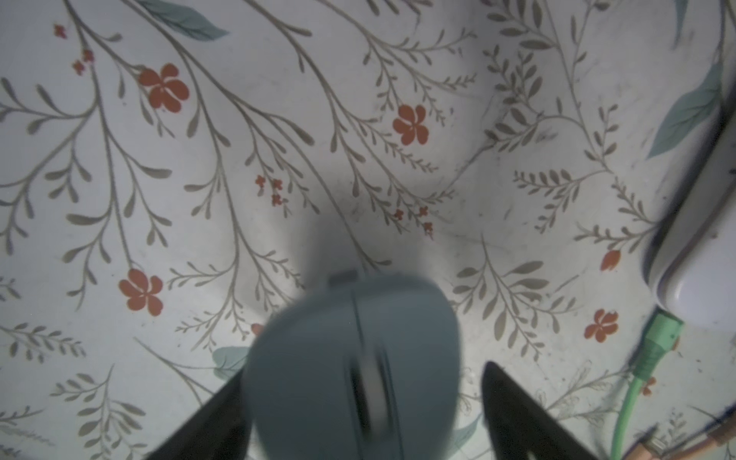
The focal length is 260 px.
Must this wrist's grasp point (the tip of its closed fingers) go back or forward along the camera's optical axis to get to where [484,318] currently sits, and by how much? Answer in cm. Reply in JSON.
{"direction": "forward", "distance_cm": 2.3}

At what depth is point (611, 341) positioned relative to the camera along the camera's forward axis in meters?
0.12

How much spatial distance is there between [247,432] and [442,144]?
0.12 meters

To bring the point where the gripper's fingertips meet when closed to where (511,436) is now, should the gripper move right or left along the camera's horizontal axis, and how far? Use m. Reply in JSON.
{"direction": "right", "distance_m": 0.043}

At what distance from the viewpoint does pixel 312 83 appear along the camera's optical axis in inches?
3.70

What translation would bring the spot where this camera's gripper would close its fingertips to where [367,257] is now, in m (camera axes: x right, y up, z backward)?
(0.000, 0.039, -0.013)

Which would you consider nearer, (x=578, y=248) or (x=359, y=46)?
(x=359, y=46)

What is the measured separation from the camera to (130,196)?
0.323 ft

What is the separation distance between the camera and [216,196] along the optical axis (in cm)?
10.0

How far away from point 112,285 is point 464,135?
0.500ft

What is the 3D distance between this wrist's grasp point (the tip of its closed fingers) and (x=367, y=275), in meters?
0.04

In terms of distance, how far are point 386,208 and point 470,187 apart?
0.04 metres

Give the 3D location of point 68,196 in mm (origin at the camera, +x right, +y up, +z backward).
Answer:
(-113, 12, -97)

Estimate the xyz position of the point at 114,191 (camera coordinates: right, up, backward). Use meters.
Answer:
(-0.096, 0.014, -0.098)

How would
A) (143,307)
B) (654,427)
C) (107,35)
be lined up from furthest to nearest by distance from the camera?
(654,427) > (143,307) > (107,35)

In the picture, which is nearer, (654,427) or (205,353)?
(205,353)

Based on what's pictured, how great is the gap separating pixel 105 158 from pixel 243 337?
0.08m

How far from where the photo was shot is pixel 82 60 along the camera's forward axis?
0.290ft

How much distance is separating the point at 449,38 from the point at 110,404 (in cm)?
20.3

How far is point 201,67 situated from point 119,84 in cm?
2.9

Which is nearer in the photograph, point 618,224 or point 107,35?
point 107,35

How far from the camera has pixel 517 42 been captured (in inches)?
3.75

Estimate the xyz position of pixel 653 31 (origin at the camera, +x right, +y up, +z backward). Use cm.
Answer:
(10.8, 7.0, -9.7)

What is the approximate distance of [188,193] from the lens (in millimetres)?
99

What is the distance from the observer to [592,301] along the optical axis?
4.72 inches

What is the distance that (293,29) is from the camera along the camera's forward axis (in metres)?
0.09

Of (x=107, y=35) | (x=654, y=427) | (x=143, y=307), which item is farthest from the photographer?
(x=654, y=427)
